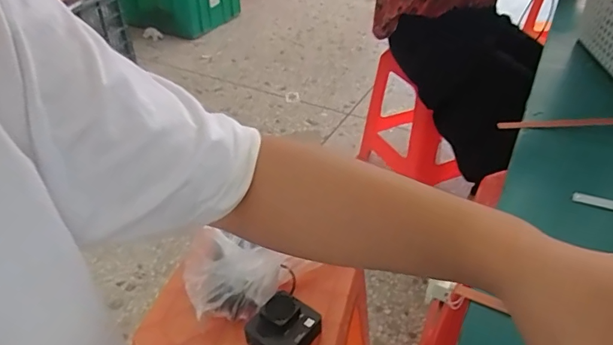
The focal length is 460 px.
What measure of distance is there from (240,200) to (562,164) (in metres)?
0.402

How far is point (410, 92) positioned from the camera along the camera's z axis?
7.077 feet

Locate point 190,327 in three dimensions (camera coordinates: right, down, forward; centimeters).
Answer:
(-15.4, 20.9, 64.8)

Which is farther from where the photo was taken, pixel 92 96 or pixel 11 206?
pixel 92 96

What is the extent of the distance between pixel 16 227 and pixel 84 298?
62mm

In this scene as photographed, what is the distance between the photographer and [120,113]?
0.876ft

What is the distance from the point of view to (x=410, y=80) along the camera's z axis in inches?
53.74

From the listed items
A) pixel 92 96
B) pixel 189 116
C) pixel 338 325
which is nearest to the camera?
pixel 92 96

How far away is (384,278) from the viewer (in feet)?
4.219

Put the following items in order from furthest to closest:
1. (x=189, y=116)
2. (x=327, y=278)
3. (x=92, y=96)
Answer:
(x=327, y=278), (x=189, y=116), (x=92, y=96)

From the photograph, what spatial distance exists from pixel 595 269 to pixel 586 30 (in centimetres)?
66.6

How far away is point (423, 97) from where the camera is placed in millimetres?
1368

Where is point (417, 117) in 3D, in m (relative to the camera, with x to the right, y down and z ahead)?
(0.389, -0.192, 1.567)

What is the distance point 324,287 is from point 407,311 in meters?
0.612

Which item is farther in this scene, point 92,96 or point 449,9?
point 449,9

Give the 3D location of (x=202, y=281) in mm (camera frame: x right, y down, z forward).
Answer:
(-132, 141, 623)

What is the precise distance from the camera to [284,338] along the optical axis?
59.1 centimetres

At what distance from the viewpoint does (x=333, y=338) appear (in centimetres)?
61.8

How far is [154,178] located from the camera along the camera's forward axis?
0.289 m

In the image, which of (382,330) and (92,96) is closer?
(92,96)

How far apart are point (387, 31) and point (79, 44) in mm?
1148

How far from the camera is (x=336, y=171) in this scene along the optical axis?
0.987 ft

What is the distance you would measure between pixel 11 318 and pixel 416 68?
125.2cm
